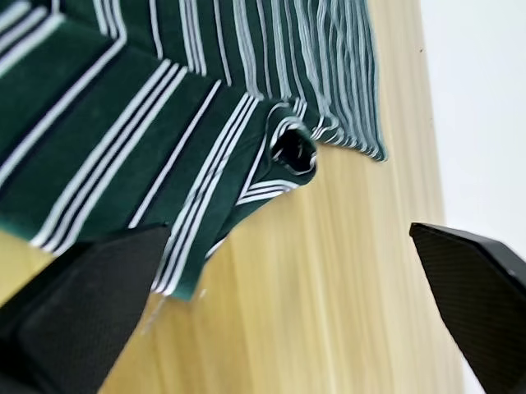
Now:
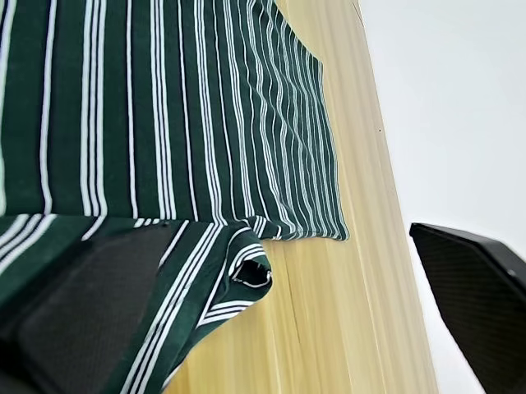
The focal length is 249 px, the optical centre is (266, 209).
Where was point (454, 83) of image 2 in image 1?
out of view
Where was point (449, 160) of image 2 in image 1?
[510, 79]
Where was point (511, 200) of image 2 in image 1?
out of view
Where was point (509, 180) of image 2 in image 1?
out of view
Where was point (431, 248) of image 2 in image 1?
on the gripper
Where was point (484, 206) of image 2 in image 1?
out of view
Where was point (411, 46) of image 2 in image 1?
out of view
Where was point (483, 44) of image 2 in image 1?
out of view
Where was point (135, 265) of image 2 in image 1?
on the gripper
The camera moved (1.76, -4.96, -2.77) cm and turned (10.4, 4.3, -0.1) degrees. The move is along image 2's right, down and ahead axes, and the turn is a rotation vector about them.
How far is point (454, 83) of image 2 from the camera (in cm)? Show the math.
In image 1: out of view, so can't triangulate
Estimated depth: about 58.0 cm
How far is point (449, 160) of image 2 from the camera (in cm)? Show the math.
In image 1: (510, 79)
Lens distortion: too large to triangulate
Estimated depth: about 58.7 cm
